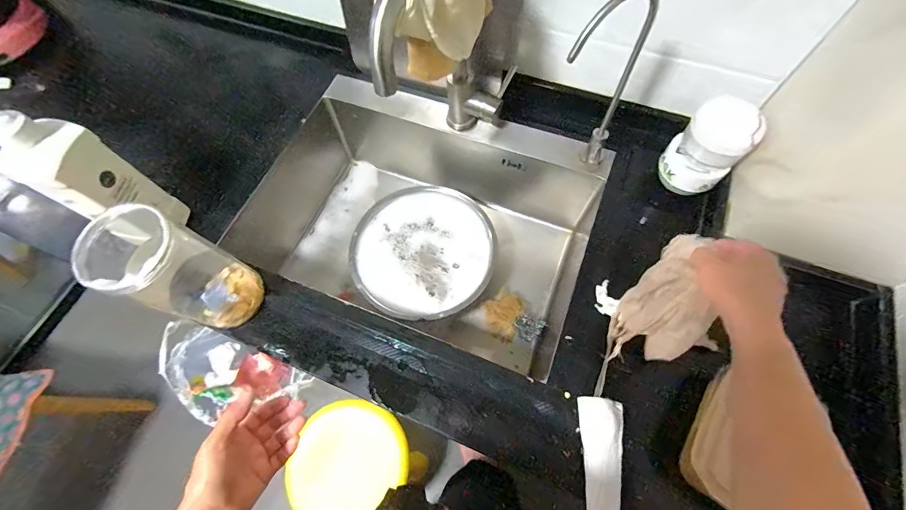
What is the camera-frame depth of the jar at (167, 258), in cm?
48.9
